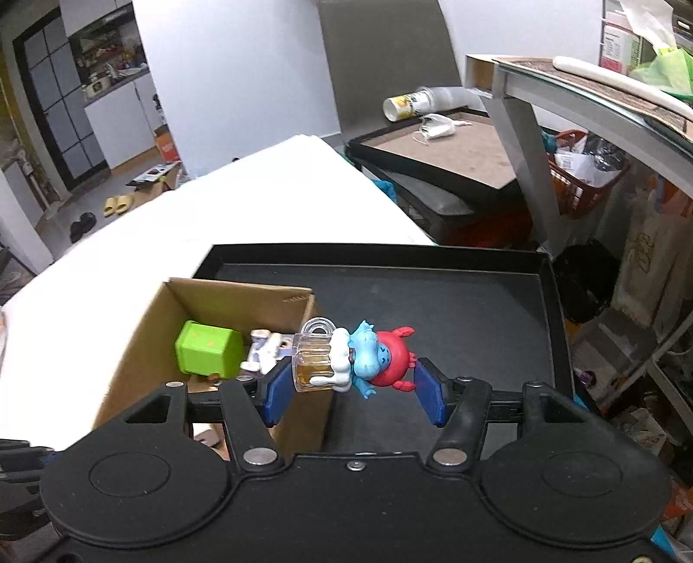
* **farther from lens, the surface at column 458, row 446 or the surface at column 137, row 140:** surface at column 137, row 140
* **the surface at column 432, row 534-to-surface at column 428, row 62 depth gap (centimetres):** 66
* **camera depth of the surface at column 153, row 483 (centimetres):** 4
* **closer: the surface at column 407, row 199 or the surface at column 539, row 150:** surface at column 539, row 150
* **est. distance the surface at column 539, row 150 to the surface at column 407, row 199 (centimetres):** 24
